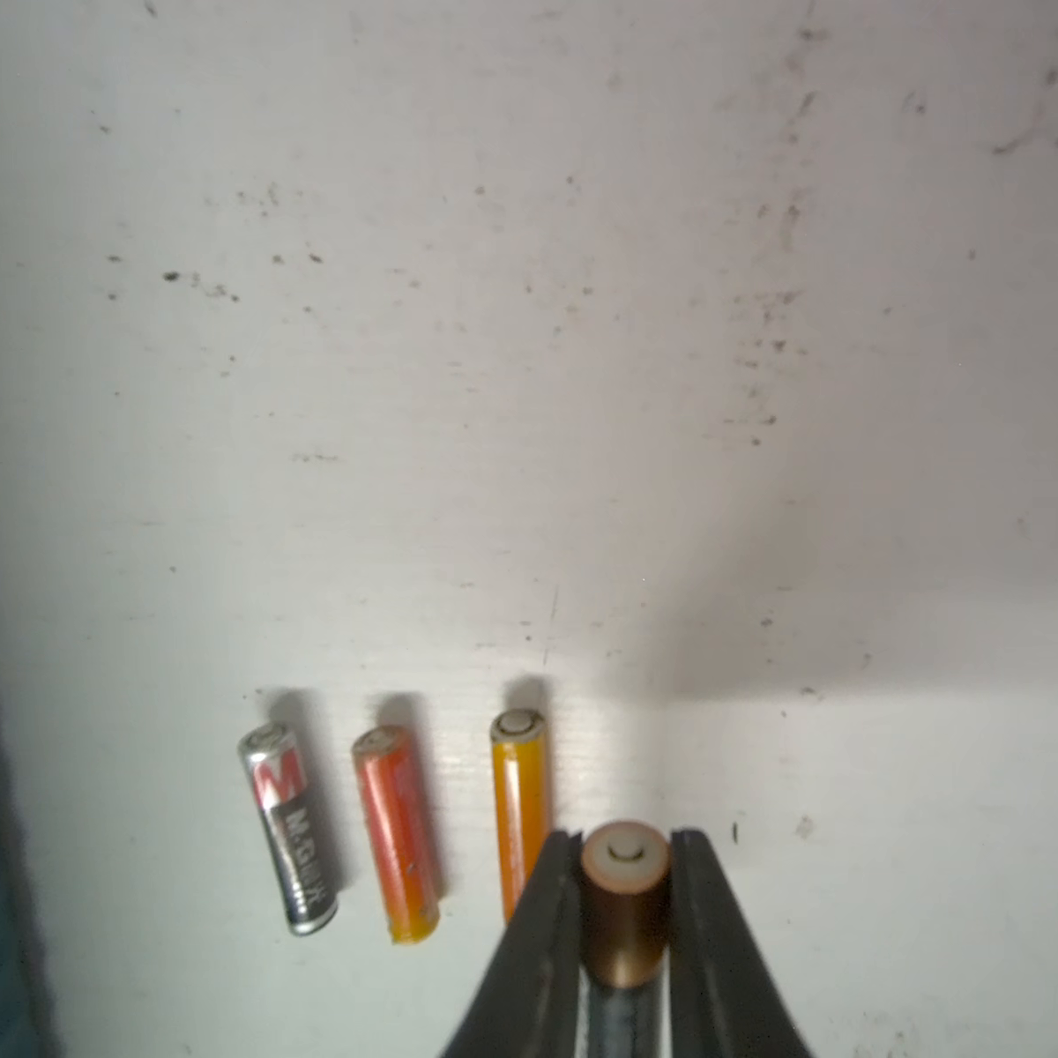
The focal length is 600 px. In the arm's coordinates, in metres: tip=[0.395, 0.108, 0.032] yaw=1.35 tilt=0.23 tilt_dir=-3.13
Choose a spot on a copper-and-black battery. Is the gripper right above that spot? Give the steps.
Copper-and-black battery: at (623, 907)
Where the gripper would land: (612, 866)
Error right in the picture ~ 0.002 m
Error up in the picture ~ 0.008 m (measured in the arm's xy plane; from this camera angle, the point appears below the landing spot)
Picture right, in the arm's axes = (cos(yaw), sin(yaw)) = (cos(1.35), sin(1.35)) = (0.219, 0.976)
Picture up, in the arm's axes = (-sin(yaw), cos(yaw)) = (-0.976, 0.219)
Move = error right * picture right + error up * picture up = 0.002 * (0.219, 0.976) + 0.008 * (-0.976, 0.219) = (-0.007, 0.004) m
New position = tip + move = (0.395, 0.108) + (-0.007, 0.004) = (0.388, 0.112) m
Distance to move = sqrt((-0.007)**2 + 0.004**2) = 0.008 m
Lined up (within 0.02 m)? 0.008 < 0.02, so yes
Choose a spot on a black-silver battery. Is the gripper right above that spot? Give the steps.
Black-silver battery: at (291, 825)
Where the gripper would land: (612, 866)
Error right in the picture ~ -0.065 m
Error up in the picture ~ -0.011 m (measured in the arm's xy plane; from this camera angle, the point appears above the landing spot)
Picture right, in the arm's axes = (cos(yaw), sin(yaw)) = (cos(1.35), sin(1.35)) = (0.219, 0.976)
Picture up, in the arm's axes = (-sin(yaw), cos(yaw)) = (-0.976, 0.219)
Move = error right * picture right + error up * picture up = -0.065 * (0.219, 0.976) + (-0.011) * (-0.976, 0.219) = (-0.003, -0.066) m
New position = tip + move = (0.395, 0.108) + (-0.003, -0.066) = (0.392, 0.042) m
Distance to move = sqrt((-0.003)**2 + (-0.066)**2) = 0.066 m
Lined up (within 0.02 m)? 0.066 >= 0.02, so no
